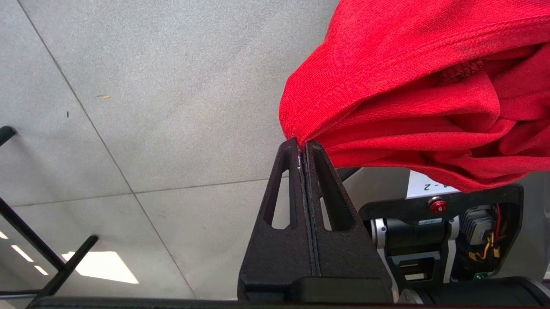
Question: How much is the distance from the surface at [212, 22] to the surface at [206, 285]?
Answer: 92.0 centimetres

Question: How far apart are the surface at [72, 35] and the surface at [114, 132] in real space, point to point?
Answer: 20.6 centimetres

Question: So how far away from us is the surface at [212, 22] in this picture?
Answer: 51.8 centimetres

